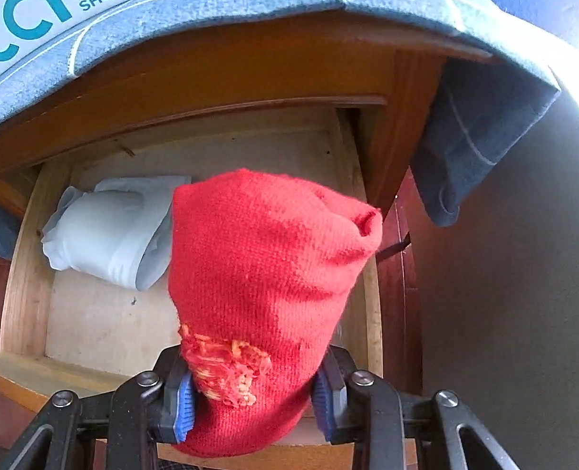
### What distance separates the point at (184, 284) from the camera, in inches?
That's 3.1 in.

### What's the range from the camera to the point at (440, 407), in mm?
65 mm, roughly.

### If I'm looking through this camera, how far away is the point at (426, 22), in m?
Its depth is about 0.060 m.

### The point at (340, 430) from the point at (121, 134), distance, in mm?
That's roughly 205 mm.

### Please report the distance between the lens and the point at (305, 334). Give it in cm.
7.8 cm or so.

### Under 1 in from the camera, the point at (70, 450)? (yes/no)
No.

